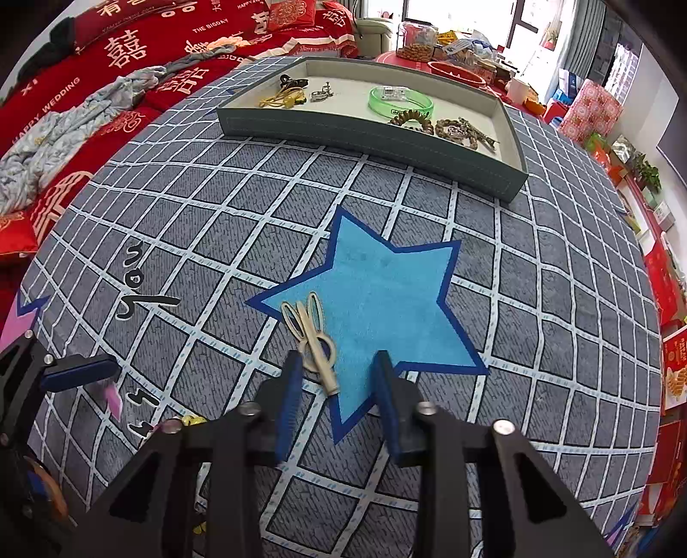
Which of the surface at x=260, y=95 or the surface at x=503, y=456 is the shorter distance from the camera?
the surface at x=503, y=456
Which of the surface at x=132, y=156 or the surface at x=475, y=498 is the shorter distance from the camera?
the surface at x=475, y=498
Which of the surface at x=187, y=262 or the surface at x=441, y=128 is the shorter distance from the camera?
the surface at x=187, y=262
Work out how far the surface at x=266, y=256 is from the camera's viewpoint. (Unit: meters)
0.157 m
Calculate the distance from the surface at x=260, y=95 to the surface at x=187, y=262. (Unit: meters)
0.234 m
